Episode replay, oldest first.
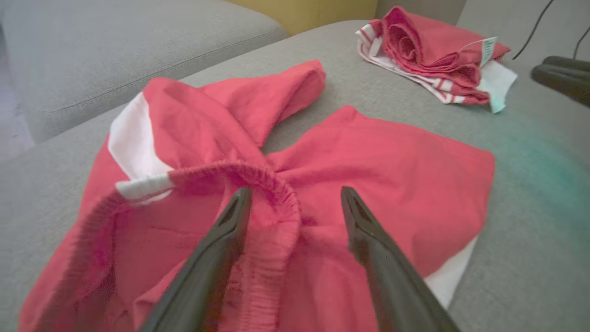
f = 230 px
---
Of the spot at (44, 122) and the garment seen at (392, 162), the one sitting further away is the spot at (44, 122).
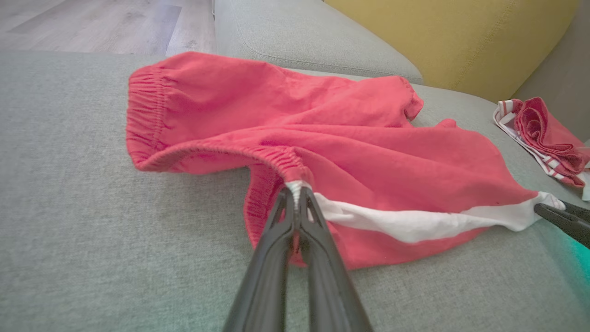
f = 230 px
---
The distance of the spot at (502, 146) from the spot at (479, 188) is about 20 cm.
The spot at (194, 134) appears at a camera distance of 15 cm.
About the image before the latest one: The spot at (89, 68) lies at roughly 36 cm from the camera.
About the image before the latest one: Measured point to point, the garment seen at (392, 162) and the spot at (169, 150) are 13 cm apart.
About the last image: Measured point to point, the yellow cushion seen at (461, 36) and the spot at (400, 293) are 77 cm apart.
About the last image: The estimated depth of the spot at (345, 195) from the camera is 14 cm.
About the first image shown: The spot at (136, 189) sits 10 cm from the camera.
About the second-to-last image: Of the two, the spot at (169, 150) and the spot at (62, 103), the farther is the spot at (62, 103).
